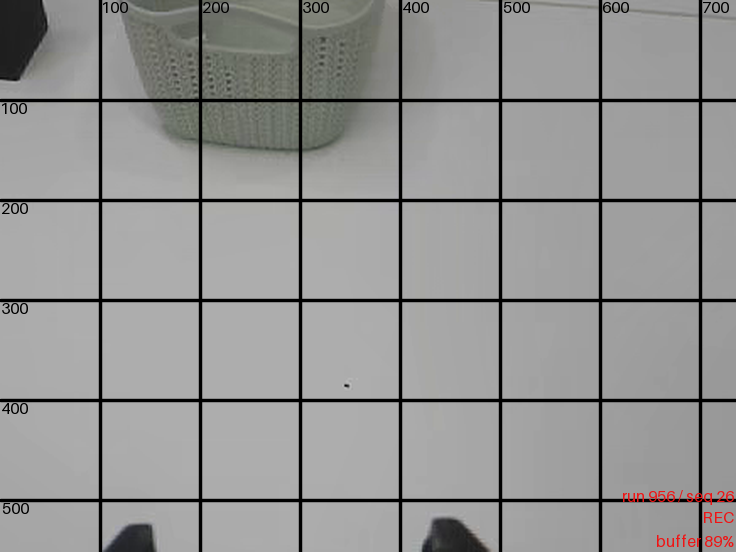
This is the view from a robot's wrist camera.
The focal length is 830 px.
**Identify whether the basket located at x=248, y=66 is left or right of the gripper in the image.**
left

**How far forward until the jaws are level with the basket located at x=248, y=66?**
roughly 39.7 cm

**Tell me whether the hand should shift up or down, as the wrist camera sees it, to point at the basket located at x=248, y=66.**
up

